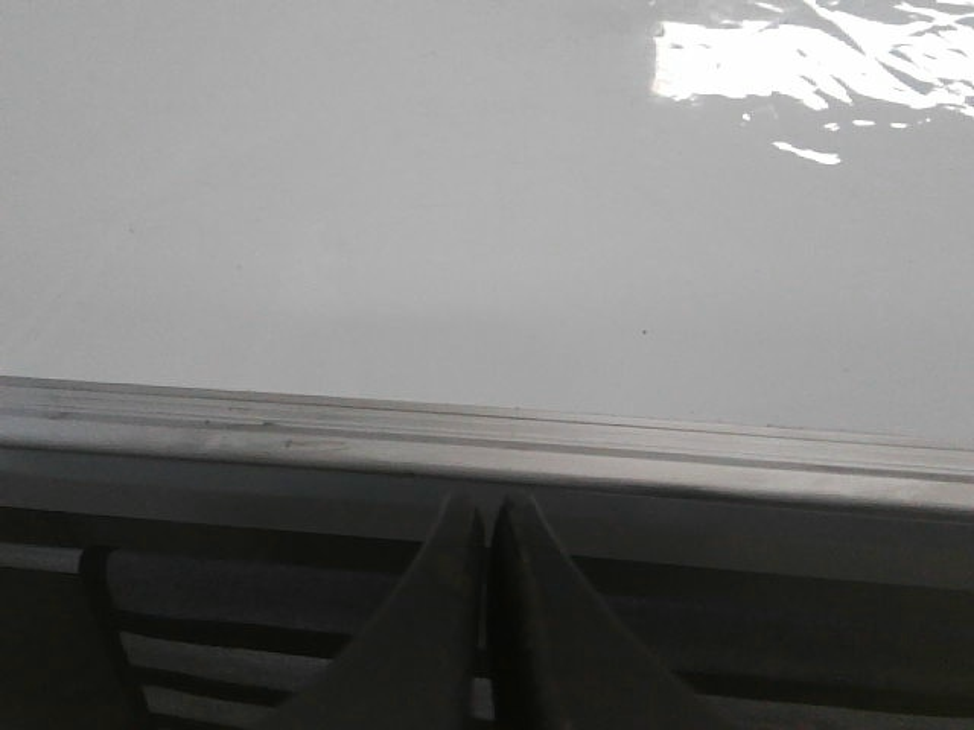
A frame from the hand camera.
Q1. Is the closest approach of the TCP's axis to the rail located at (487, 447) within 0.4 inches?
A1. no

